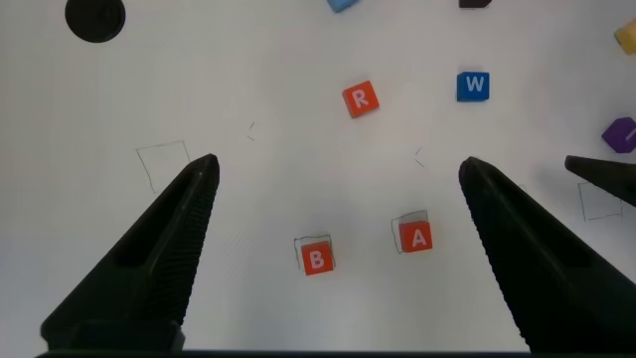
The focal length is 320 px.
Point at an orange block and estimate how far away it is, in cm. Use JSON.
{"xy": [415, 238], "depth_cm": 34.3}
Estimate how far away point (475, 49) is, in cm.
36.1
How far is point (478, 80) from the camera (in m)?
0.34
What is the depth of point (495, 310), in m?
0.37
